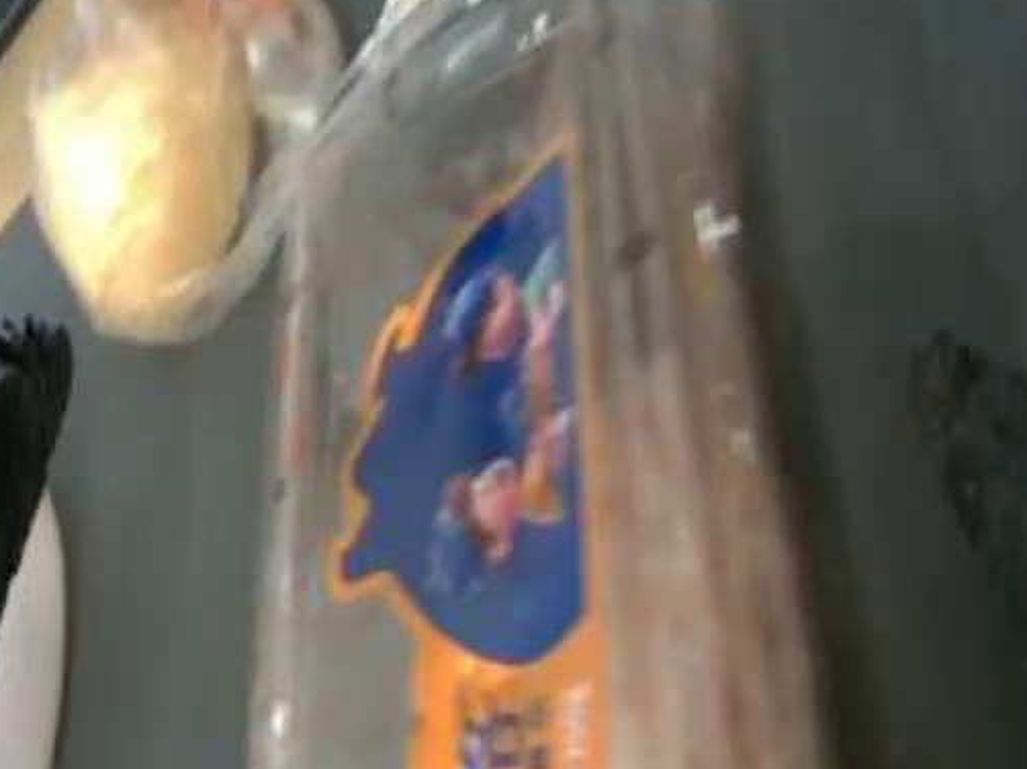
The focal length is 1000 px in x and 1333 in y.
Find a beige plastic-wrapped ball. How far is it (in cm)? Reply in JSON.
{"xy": [144, 133], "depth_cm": 27.3}
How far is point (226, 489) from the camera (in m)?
0.261
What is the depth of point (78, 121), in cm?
27.7
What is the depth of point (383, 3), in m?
0.266
